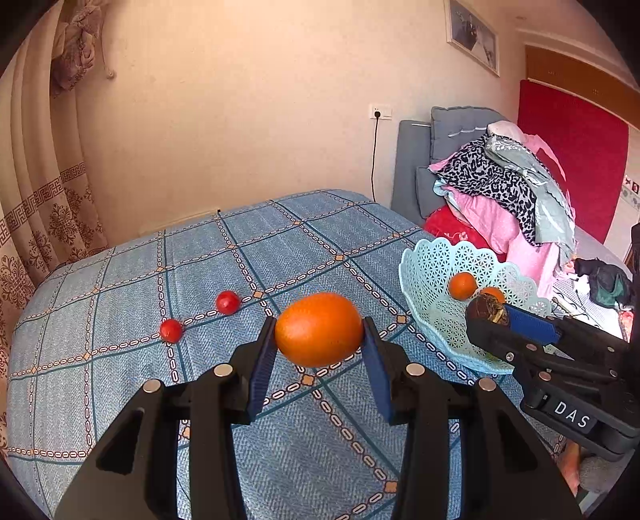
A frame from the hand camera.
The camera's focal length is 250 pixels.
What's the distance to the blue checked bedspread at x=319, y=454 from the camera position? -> 15.5 centimetres.
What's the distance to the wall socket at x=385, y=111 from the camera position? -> 123.6 centimetres.
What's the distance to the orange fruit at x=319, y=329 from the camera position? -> 10.1 centimetres.
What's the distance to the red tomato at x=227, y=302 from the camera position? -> 26.6 centimetres.
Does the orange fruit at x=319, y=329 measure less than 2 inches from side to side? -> Yes.
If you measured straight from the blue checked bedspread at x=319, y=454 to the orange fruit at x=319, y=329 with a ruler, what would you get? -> 13.9 centimetres.
